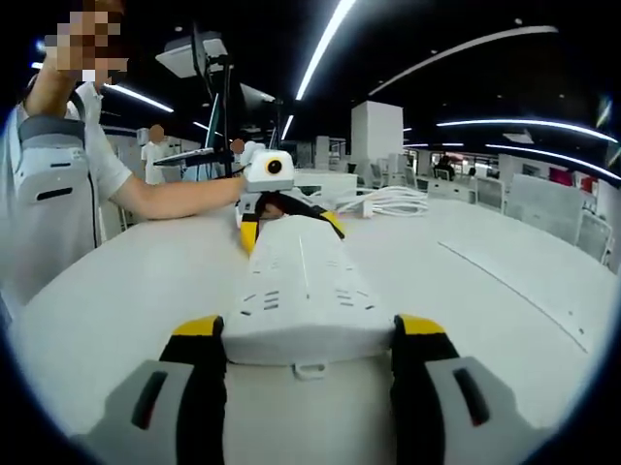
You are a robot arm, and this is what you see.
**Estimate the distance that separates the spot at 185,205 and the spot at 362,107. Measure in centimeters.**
493.5 centimeters

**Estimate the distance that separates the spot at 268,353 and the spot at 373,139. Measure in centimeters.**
477.0 centimeters

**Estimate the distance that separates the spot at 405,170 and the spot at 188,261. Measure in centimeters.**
385.1 centimeters

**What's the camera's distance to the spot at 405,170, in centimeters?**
336.4 centimeters

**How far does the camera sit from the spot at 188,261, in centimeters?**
21.2 centimeters

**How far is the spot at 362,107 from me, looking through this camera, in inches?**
160.9 inches

